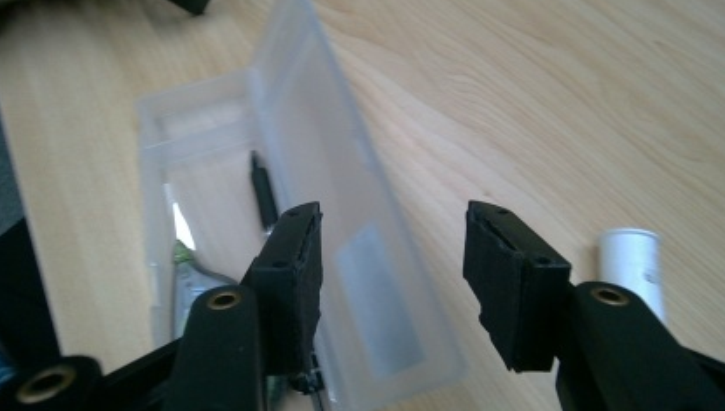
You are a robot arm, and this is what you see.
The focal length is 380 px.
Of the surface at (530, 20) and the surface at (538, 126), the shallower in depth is the surface at (538, 126).
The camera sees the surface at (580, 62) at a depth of 263 millimeters.
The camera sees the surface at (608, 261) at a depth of 183 millimeters.
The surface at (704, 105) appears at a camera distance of 243 millimeters.
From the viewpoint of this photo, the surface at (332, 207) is 219 millimeters away.
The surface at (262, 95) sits 260 millimeters from the camera.
